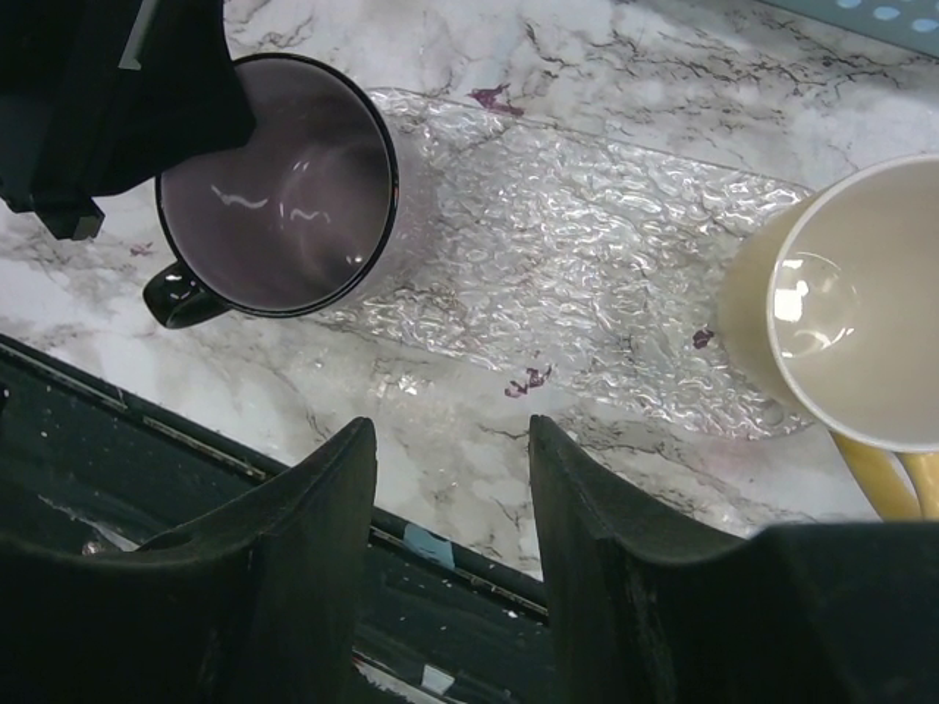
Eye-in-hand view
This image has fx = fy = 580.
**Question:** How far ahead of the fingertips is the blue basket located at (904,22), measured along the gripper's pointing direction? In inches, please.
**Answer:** around 6.4 in

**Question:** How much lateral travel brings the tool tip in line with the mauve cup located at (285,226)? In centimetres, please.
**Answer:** left 8.2 cm

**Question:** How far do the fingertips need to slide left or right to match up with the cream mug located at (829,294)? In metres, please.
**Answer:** right 0.164 m

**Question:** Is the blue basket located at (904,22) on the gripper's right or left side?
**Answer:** right

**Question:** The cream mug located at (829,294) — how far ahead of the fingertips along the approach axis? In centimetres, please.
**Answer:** around 10.2 cm

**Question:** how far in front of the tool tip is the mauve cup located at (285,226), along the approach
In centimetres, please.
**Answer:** around 13.9 cm

